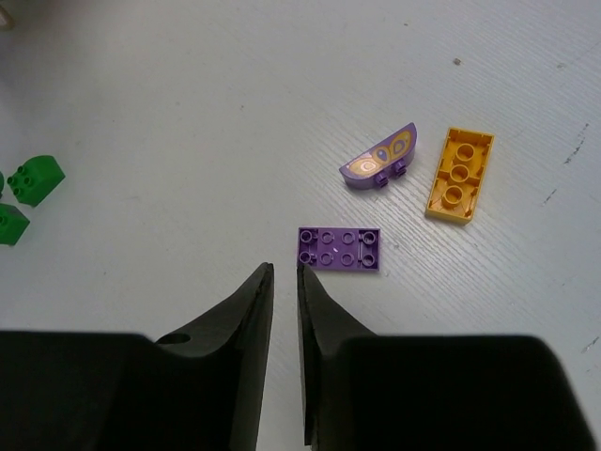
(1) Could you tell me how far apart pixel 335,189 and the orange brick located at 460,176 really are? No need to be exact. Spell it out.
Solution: Ten centimetres.
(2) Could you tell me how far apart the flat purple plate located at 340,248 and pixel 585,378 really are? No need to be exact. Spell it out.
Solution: Nineteen centimetres.
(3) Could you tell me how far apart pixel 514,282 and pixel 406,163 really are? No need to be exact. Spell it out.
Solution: Twelve centimetres.
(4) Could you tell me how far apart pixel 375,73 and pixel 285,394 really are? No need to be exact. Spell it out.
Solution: Twenty-eight centimetres.
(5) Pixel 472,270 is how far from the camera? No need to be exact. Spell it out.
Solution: Twenty-seven centimetres.
